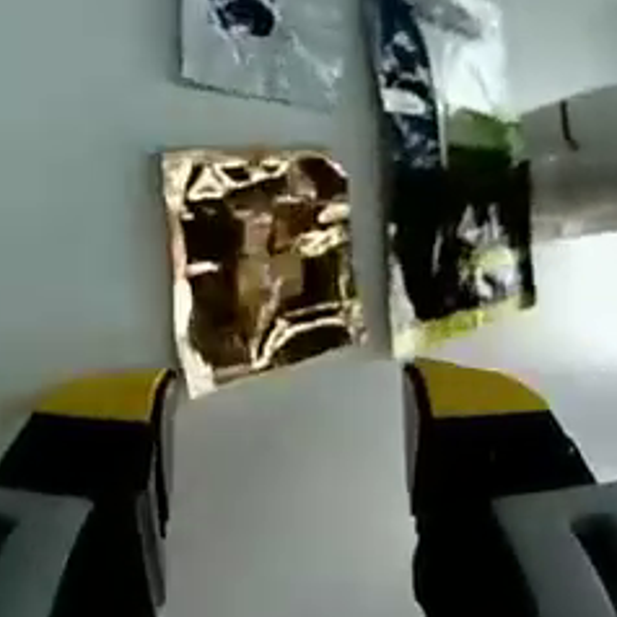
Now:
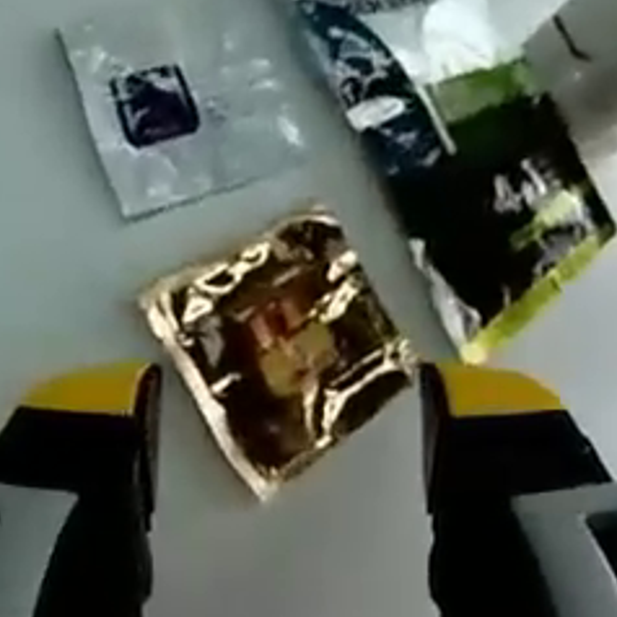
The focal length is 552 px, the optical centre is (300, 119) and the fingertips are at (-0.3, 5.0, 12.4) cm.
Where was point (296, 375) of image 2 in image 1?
[262, 291]
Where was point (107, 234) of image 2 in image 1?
[161, 86]
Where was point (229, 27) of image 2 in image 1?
out of view
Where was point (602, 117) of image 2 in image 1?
[562, 203]
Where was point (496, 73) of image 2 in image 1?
[494, 124]
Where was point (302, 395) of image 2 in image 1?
[259, 312]
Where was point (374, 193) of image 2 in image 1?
[374, 168]
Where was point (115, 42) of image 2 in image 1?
out of view
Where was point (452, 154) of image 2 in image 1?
[443, 169]
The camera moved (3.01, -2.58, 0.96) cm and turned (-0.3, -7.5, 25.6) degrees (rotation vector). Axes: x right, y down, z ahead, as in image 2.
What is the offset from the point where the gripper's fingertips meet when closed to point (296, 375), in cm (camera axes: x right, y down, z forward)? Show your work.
Match in image 1: (262, 291)
Lens distortion: large, but it mostly cancels out here
Without the rotation = (262, 291) rotated by (0.3, 7.5, -25.6) degrees = (410, 273)
Disparity in x = 410 − 296 = 114 px
Pixels from centre = 410 − 300 = 110 px
Depth = (focal length × move right − pixels from centre × move ahead) ÷ disparity = (552 × 3.01 − 110 × 0.96) ÷ 114 = (1661.52 − 105.6) ÷ 114 = 1555.92 ÷ 114 = 13.6 cm
Right of the camera ≈ -0.1 cm
Down from the camera ≈ 6.8 cm
Offset = (right, down, depth) − fingertips = (-0.1, 6.8, 13.6) − (-0.3, 5.0, 12.4) = (0.2, 1.8, 1.2) cm
Between the fingers? maybe
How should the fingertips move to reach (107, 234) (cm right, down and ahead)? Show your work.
Match in image 1: (161, 86)
Lens distortion: large, but it mostly cancels out here
Without the rotation = (161, 86) rotated by (0.3, 7.5, -25.6) degrees = (232, 130)
Disparity in x = 232 − 107 = 125 px
Pixels from centre = 232 − 300 = -68 px
Depth = (focal length × move right − pixels from centre × move ahead) ÷ disparity = (552 × 3.01 − (-68) × 0.96) ÷ 125 = (1661.52 − (-65.28)) ÷ 125 = 1726.8 ÷ 125 = 13.8 cm
Right of the camera ≈ -5.1 cm
Down from the camera ≈ 3.1 cm
Offset = (right, down, depth) − fingertips = (-5.1, 3.1, 13.8) − (-0.3, 5.0, 12.4) = (-4.8, -1.9, 1.4) cm
Between the fingers? no
